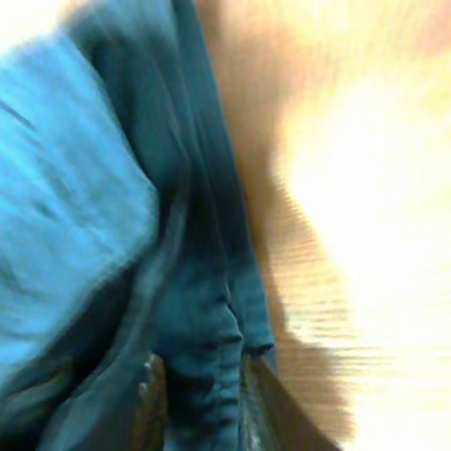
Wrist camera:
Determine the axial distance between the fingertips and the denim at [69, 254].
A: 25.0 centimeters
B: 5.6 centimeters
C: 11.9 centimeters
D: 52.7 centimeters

C

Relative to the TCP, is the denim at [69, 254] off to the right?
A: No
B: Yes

A

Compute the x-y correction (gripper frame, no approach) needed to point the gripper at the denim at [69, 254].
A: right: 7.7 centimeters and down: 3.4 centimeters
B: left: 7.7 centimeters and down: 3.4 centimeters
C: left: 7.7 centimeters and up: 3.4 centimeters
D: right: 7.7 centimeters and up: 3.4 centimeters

B

